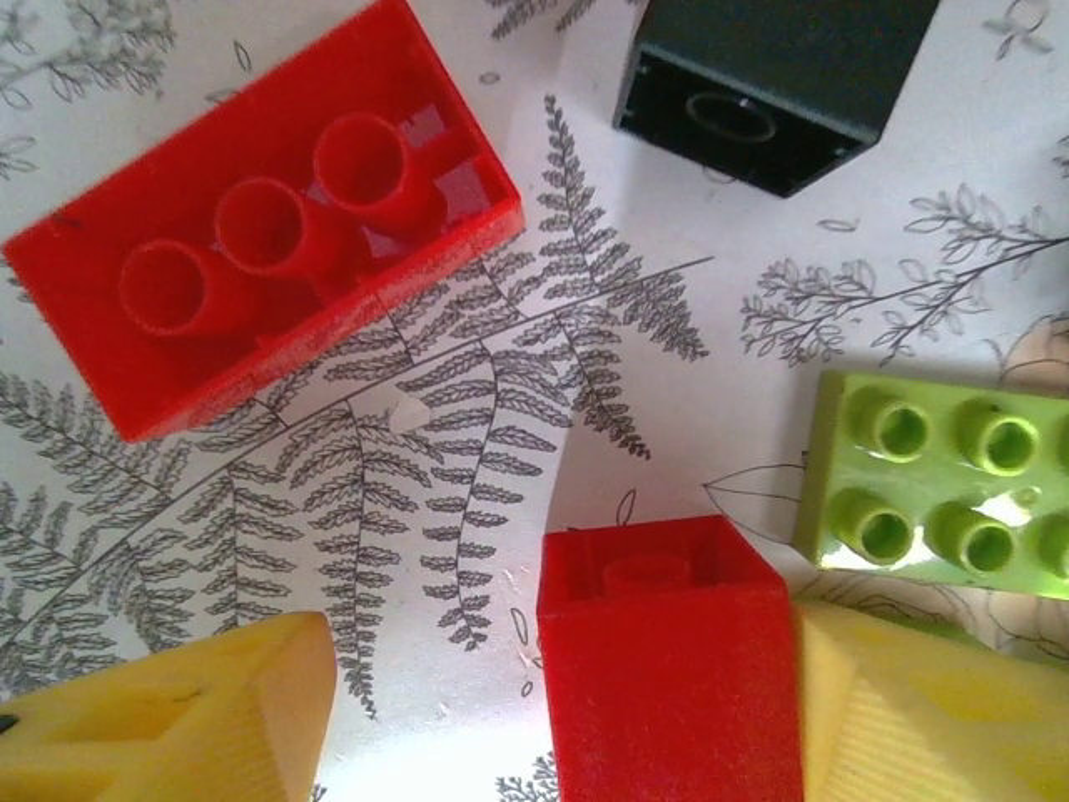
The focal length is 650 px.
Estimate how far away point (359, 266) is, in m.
0.100
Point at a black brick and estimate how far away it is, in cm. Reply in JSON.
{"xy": [769, 86], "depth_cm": 7.5}
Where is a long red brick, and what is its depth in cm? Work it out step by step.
Pixel: (253, 284)
Opposite edges: (67, 350), (466, 105)
Size in the image = √((466 - 67)² + (350 - 105)²) = 468 px
Actual size ≈ 6.3 cm
Depth = focal length · actual size / size in the image = 650 · 6.3 / 468 = 8.8 cm
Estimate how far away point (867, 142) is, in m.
0.076
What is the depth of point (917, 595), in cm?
11.2
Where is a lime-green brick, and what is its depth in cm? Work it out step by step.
Pixel: (936, 485)
Opposite edges: (929, 581), (955, 384)
Size in the image = √((955 - 929)² + (581 - 384)²) = 199 px
Actual size ≈ 3.1 cm
Depth = focal length · actual size / size in the image = 650 · 3.1 / 199 = 10.1 cm
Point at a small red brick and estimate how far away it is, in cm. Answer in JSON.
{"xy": [668, 685], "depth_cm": 8.2}
